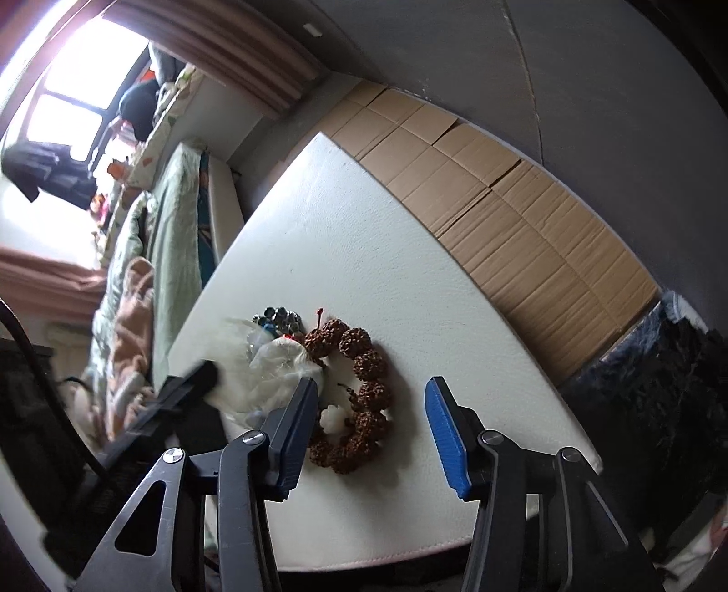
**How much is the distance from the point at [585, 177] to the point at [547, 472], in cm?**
approx. 59.5 cm

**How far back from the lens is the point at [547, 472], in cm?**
approx. 6.3 cm

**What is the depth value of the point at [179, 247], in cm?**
approx. 62.5 cm

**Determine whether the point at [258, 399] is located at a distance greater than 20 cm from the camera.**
nope

